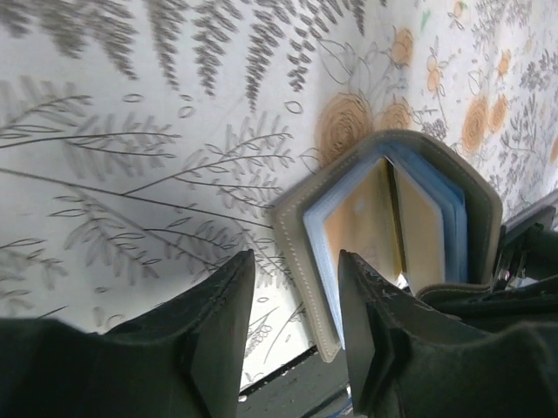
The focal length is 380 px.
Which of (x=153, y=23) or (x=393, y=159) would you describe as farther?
(x=393, y=159)

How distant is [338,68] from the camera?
15.9cm

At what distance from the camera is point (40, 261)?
4.18 inches

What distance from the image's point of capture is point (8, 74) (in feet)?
0.299

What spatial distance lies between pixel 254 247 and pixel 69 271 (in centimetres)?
6.7

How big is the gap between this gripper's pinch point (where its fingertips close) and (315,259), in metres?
0.028

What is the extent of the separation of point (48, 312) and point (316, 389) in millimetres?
160

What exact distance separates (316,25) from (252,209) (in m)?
0.076

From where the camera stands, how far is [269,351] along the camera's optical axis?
0.595 feet

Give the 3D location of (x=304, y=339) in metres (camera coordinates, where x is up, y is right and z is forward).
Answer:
(-0.069, 0.014, 0.197)

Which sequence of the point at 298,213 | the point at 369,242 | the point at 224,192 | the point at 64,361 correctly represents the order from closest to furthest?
the point at 64,361 → the point at 224,192 → the point at 298,213 → the point at 369,242

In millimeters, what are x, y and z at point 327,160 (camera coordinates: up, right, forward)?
(22, 22, 170)

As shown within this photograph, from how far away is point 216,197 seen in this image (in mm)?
138

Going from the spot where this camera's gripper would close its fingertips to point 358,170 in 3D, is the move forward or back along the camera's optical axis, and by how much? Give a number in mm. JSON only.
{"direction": "forward", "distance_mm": 28}

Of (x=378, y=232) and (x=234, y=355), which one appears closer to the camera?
(x=234, y=355)

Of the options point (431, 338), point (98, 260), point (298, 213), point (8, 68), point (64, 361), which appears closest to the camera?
point (64, 361)

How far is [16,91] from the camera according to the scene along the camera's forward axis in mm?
93

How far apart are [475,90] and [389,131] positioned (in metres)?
0.112

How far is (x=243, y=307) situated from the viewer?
11.6cm

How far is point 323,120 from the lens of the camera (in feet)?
0.533

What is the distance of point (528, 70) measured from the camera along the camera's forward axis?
307 mm

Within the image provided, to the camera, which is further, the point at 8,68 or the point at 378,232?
the point at 378,232

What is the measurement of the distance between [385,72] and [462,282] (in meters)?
0.106

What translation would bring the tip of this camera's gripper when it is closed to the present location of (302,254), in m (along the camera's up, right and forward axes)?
(0.000, 0.003, 0.021)

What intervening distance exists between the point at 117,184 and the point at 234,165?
41 millimetres

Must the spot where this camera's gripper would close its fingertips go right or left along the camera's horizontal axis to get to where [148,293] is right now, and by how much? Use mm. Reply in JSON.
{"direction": "left", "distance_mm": 52}

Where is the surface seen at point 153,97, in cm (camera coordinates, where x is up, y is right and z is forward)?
(3.3, -3.7, 11.4)
